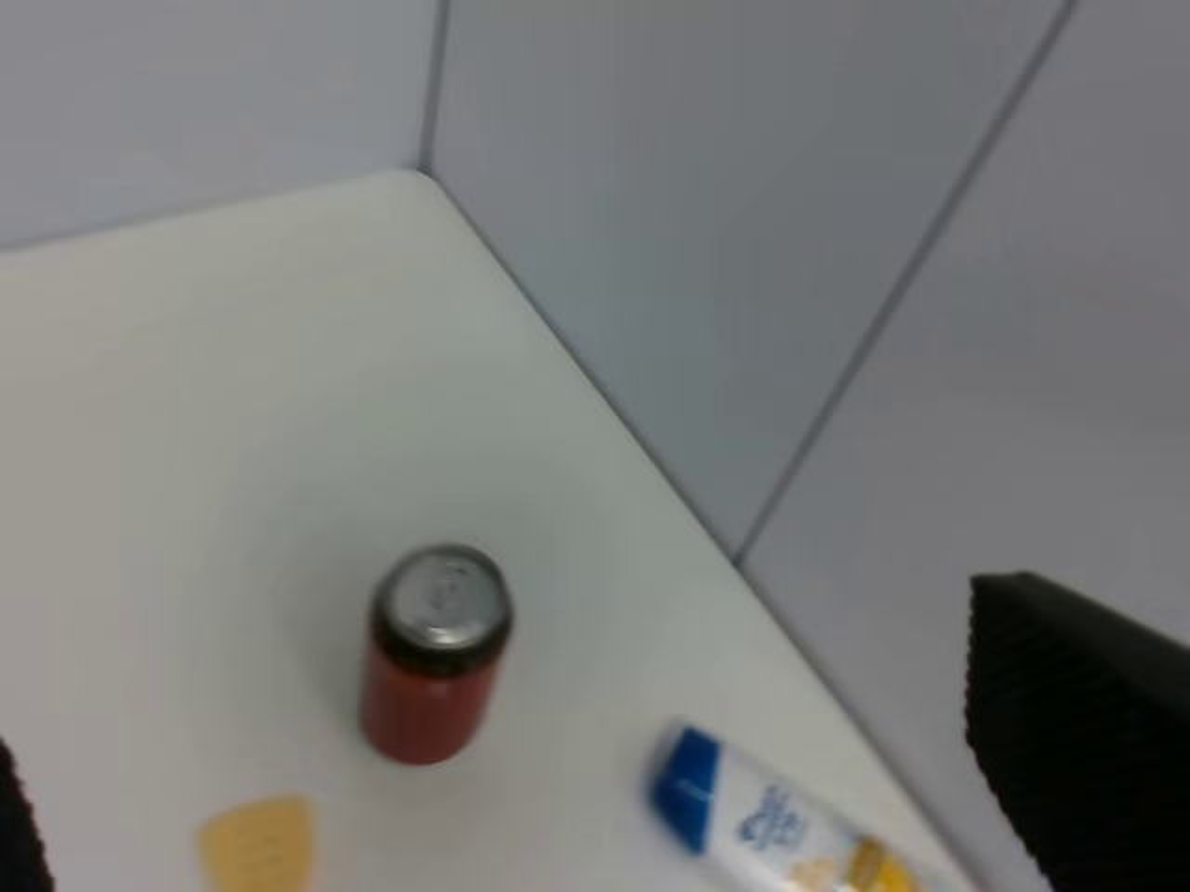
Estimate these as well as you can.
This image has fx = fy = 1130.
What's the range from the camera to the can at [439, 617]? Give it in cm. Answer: roughly 49.4 cm
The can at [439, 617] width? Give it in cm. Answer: roughly 6.1 cm
